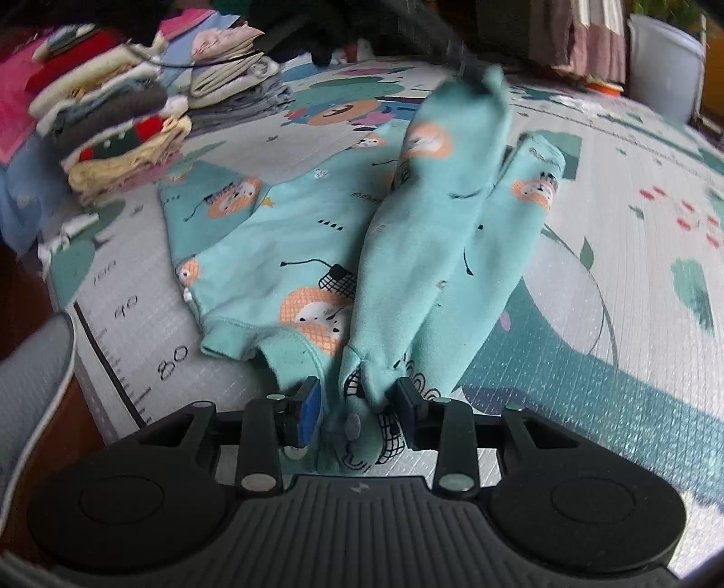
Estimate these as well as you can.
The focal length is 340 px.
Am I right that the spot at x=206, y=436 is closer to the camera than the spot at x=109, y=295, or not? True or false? True.
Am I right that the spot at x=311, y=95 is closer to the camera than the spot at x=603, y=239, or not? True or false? False.
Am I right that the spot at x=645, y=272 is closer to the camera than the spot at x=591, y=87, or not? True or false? True.
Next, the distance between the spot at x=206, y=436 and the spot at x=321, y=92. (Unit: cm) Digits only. 85.7
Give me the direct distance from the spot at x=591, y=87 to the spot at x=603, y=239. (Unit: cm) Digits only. 94.5
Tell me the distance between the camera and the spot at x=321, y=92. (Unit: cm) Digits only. 71.5
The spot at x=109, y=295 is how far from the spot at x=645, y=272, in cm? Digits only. 52.9
